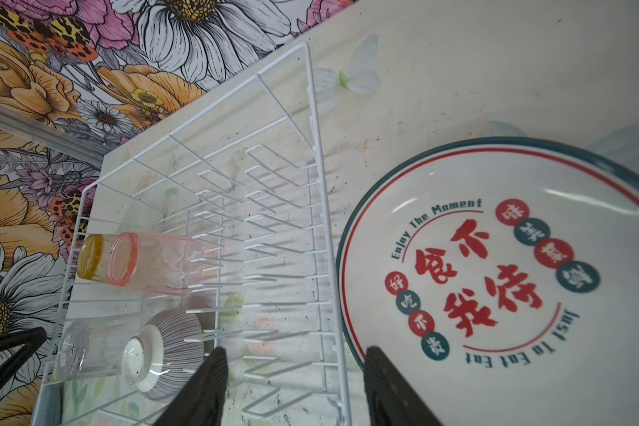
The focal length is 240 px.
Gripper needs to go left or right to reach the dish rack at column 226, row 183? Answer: left
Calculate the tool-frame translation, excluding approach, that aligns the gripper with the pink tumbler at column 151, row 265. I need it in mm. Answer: left: 174mm, then down: 92mm
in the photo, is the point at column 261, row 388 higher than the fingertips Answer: no
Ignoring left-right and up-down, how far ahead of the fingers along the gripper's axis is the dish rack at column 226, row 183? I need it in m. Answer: approx. 0.327m
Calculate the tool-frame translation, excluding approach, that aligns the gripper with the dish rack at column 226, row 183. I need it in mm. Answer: left: 110mm, then down: 43mm
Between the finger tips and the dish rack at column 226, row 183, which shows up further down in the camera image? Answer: the finger tips
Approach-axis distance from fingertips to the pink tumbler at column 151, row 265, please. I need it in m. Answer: approx. 0.185m
